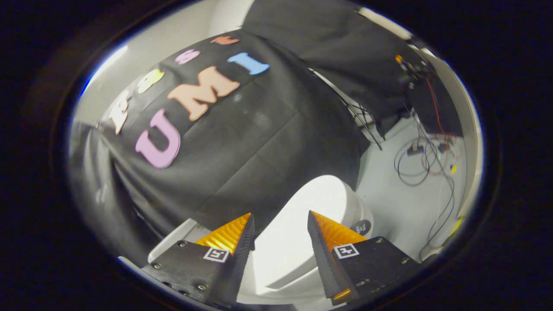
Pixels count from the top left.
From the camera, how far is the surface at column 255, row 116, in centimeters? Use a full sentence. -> Along the camera's viewing axis, the surface at column 255, row 116 is 71.4 cm out.
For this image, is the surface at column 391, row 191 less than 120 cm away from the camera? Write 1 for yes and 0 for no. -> 1
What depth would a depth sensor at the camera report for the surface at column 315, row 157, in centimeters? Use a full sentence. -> The camera is separated from the surface at column 315, row 157 by 77.6 cm.
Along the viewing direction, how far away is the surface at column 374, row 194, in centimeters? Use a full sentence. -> In this image, the depth of the surface at column 374, row 194 is roughly 66.3 cm.
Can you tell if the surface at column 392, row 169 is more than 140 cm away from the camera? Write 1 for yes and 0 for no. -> 0
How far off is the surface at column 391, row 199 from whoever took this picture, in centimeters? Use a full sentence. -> The distance between the lens and the surface at column 391, row 199 is 53.2 cm.
